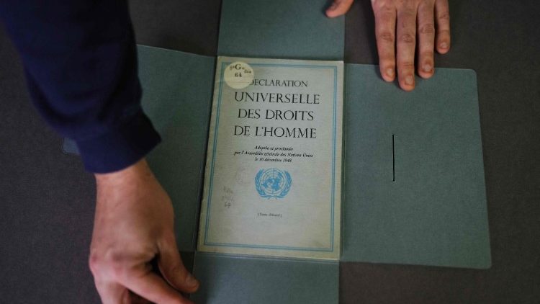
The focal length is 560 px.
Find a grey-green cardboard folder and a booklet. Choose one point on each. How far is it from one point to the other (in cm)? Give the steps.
Grey-green cardboard folder: pixel (413, 171), depth ≈ 58.1 cm
Booklet: pixel (274, 159), depth ≈ 59.1 cm
Gap across the image ≈ 14.5 cm
Depth gap = 59.1 − 58.1 = 1.0 cm
Straight-line distance = √(gap across the image² + depth gap²) = √(14.5² + 1.0²) = 14.5 cm
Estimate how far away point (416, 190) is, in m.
0.575
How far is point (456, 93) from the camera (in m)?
0.611
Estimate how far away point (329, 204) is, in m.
0.575
